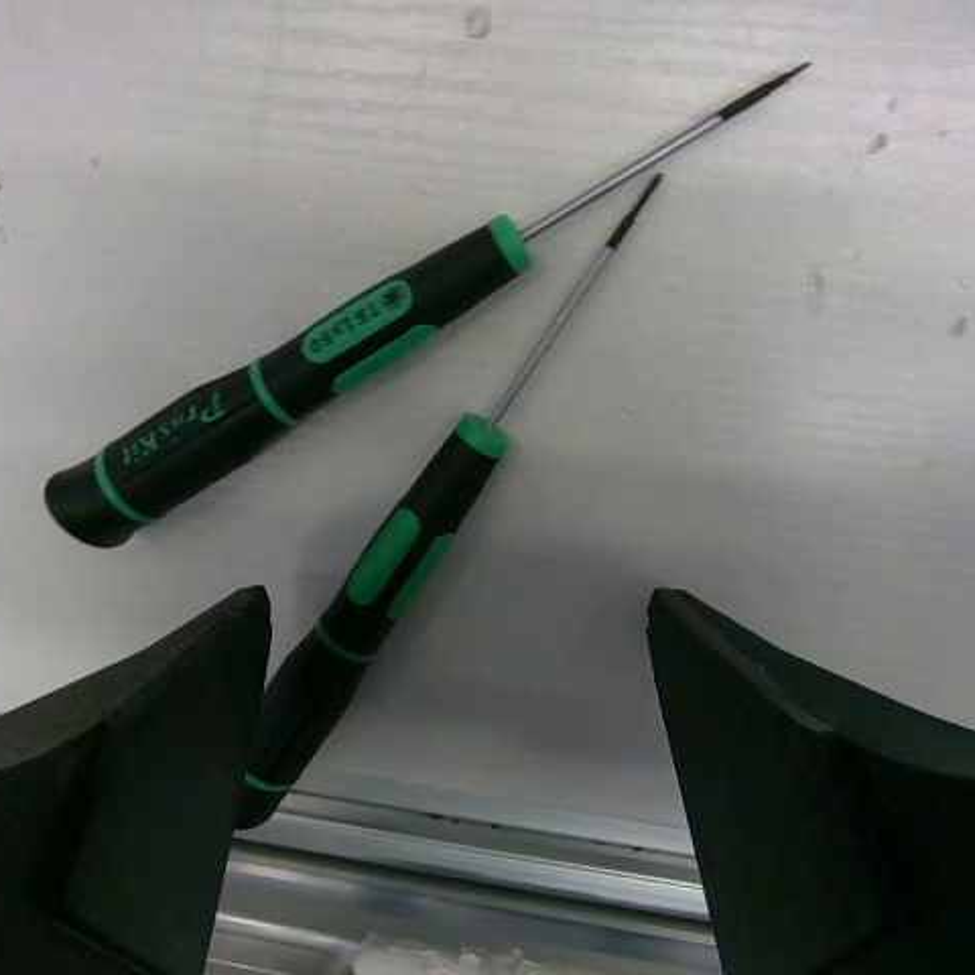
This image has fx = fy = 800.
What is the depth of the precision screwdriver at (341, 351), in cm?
13.4
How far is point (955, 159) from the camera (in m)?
0.12
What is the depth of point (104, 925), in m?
0.08
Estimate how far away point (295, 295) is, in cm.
14.4
